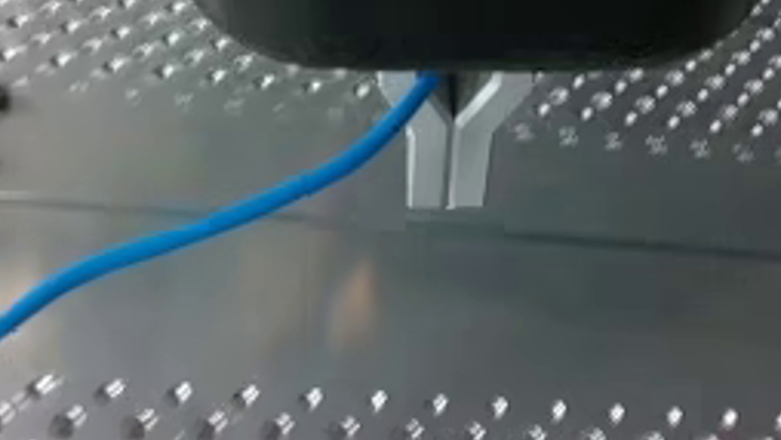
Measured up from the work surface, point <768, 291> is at 0.000 m.
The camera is 0.263 m above the work surface.
